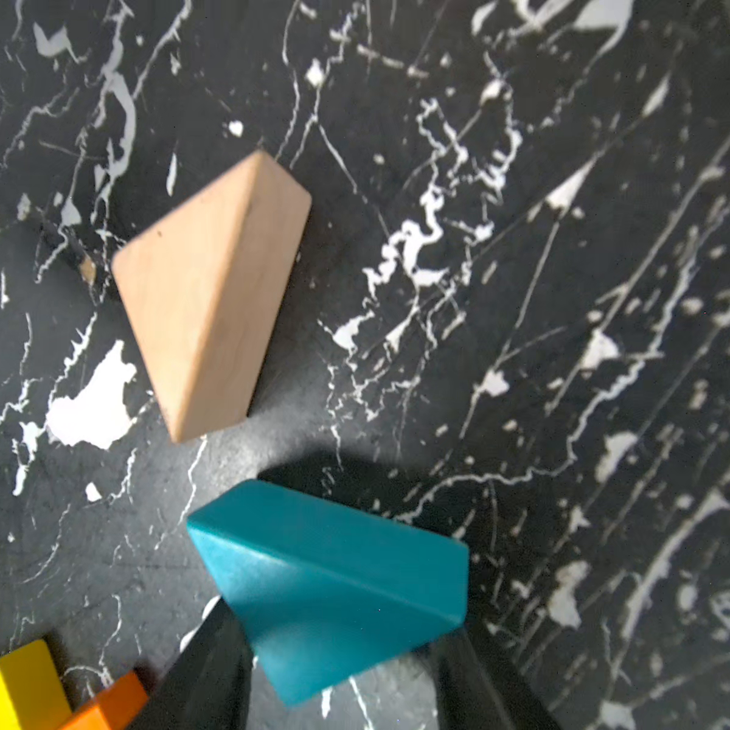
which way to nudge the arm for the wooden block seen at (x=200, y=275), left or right Left, judging by the image.
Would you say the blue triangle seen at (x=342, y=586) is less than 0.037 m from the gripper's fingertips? yep
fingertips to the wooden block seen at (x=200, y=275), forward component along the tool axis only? 19 mm from the fingertips.
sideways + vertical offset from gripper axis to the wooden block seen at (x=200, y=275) Go 30 mm to the left and 67 mm up.
